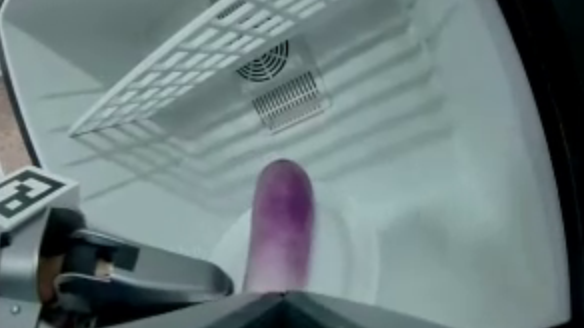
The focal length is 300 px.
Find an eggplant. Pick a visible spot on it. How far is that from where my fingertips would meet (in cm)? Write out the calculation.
Where the fingertips would meet: pixel (271, 293), depth ~ 10.7 cm
Eggplant: pixel (283, 221), depth ~ 18.7 cm
Ahead = object depth - fingertip depth = 18.7 - 10.7 = 8.0 cm
Right of the fingertips ~ 0.3 cm
Down from the fingertips ~ -0.9 cm
Straight-line distance = sqrt(ahead**2 + right**2 + down**2) = sqrt(8.0**2 + 0.3**2 + (-0.9)**2) = 8.1 cm
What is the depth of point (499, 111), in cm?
14.9
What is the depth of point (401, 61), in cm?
31.9
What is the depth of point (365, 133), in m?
0.36
